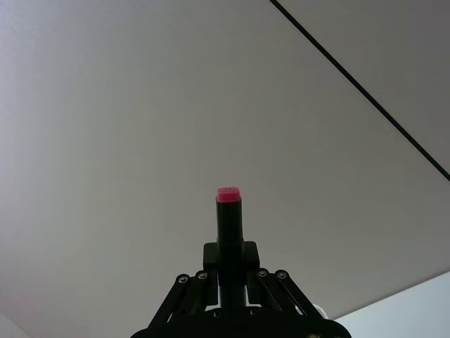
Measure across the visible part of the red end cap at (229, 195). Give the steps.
True span ≈ 1.3 cm
Edge pixels: (216, 195), (240, 195)
Span in the image = 240 − 216 = 24 px
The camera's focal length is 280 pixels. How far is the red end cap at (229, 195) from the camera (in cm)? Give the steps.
Distance from the camera = focal length × true span / span in the image = 280 × 1.3 / 24 = 15.2 cm
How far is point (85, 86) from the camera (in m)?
0.378
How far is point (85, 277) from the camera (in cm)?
55.6
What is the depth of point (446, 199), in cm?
29.2
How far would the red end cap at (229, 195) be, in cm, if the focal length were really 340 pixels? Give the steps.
Distance from the camera = focal length × true span / span in the image = 340 × 1.3 / 24 = 18.4 cm
